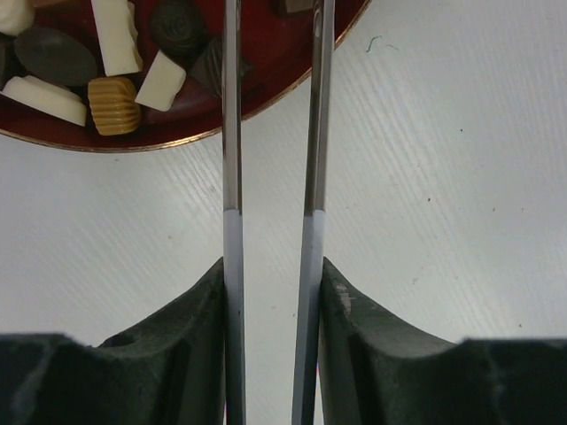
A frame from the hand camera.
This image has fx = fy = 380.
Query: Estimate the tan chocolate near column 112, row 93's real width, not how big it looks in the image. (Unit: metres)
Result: 0.02
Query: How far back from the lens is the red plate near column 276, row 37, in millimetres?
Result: 204
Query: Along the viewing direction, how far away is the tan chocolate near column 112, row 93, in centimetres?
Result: 19
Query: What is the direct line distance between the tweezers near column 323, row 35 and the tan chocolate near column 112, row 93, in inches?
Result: 5
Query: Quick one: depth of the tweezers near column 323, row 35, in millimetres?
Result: 116
